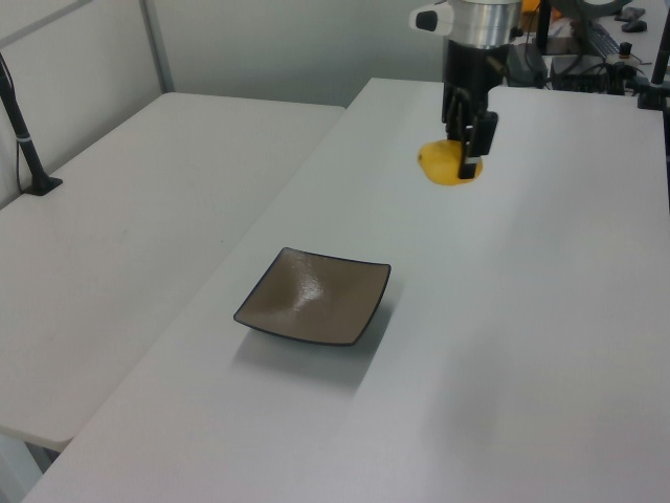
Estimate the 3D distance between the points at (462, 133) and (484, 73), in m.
0.082
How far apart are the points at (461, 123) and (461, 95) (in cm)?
3.9
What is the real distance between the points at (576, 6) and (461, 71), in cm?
16.3
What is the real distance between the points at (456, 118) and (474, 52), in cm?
11.7
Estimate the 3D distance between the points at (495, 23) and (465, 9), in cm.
3.9
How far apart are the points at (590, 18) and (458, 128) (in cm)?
25.3
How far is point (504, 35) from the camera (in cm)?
75.5
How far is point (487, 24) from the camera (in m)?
0.743
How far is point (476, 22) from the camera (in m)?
0.745
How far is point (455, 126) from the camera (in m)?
0.895
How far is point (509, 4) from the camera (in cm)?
73.8
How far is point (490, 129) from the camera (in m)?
0.795
